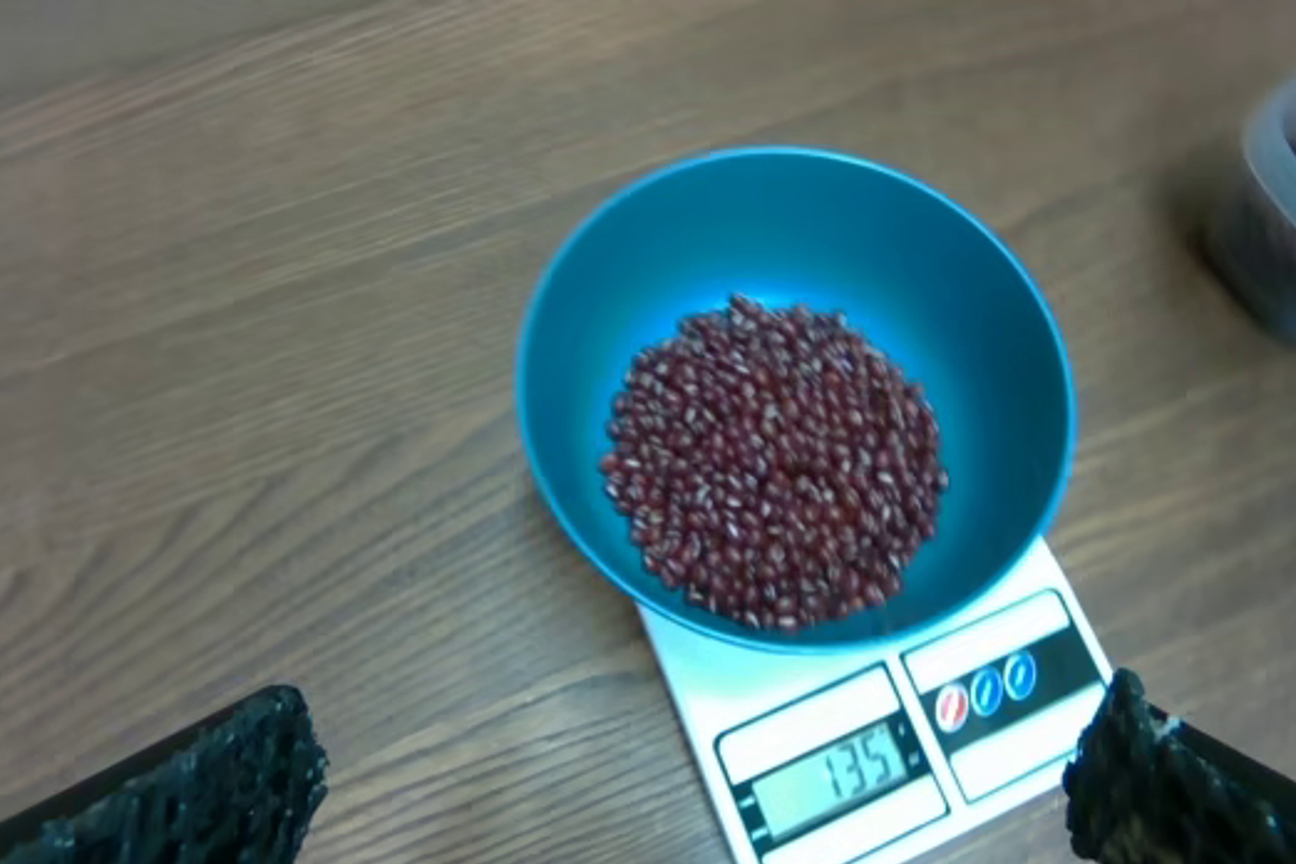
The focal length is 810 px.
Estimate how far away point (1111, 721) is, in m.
0.095
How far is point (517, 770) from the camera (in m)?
0.286
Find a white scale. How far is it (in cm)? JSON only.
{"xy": [872, 748], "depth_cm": 28.0}
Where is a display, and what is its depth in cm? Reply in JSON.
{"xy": [823, 783], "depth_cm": 27.5}
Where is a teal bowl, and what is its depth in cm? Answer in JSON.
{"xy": [785, 224], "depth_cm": 29.4}
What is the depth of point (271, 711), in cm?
8.7
